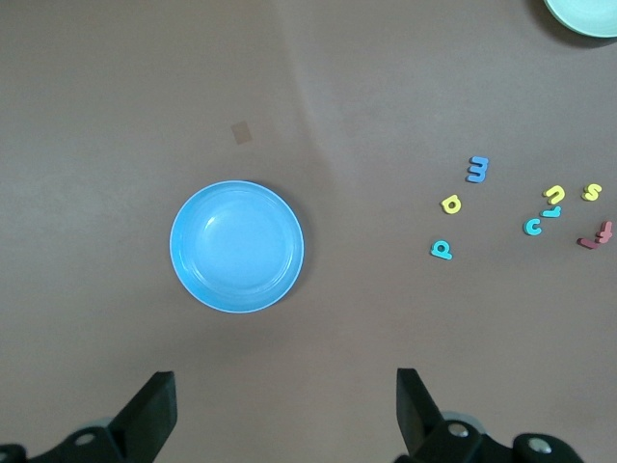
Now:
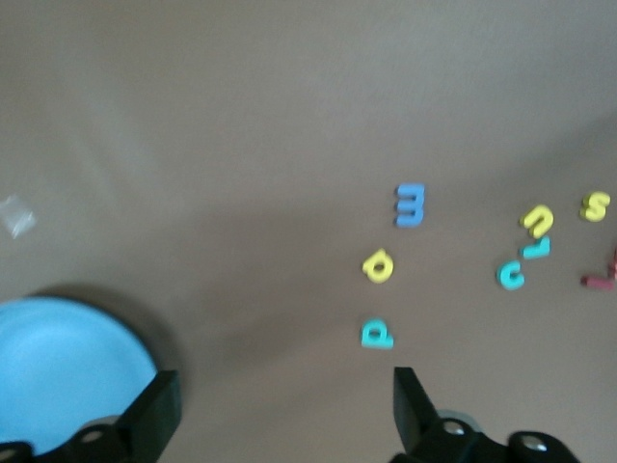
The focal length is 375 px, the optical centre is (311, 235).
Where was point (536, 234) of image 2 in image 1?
[552, 203]
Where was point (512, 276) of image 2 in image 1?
[533, 227]
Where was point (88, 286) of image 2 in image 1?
[272, 183]
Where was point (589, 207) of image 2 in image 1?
[588, 192]
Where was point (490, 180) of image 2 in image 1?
[528, 163]
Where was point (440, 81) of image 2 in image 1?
[508, 99]
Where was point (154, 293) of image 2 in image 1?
[311, 195]
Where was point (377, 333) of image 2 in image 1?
[443, 247]
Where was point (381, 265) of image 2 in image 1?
[453, 205]
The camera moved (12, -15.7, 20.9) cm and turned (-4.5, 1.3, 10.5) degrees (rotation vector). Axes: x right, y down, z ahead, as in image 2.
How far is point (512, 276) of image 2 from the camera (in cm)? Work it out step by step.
Same point in image 1: (533, 227)
Lens distortion: small
With the camera's turn undone = (533, 227) rotated by (4.5, -1.3, -10.5) degrees = (516, 158)
Disparity in y = 158 - 276 = -118 px
Pixels from centre = 158 - 235 = -77 px
Depth = (focal length · move down - pixels from centre · move ahead) / disparity = (375 · (-15.7) - (-77) · 20.9) / (-118) = (-5887.5 - (-1609.3)) / (-118) = -4278.2 / (-118) = 36.3 cm
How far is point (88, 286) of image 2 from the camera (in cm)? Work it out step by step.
Same point in image 1: (272, 183)
Lens distortion: small
With the camera's turn undone = (272, 183) rotated by (4.5, -1.3, -10.5) degrees = (251, 162)
Disparity in x = 251 - 88 = 163 px
Pixels from centre = 251 - 311 = -60 px
Depth = (focal length · move right - pixels from centre · move ahead) / disparity = (375 · 12 - (-60) · 20.9) / 163 = (4500 - (-1254)) / 163 = 5754 / 163 = 35.3 cm
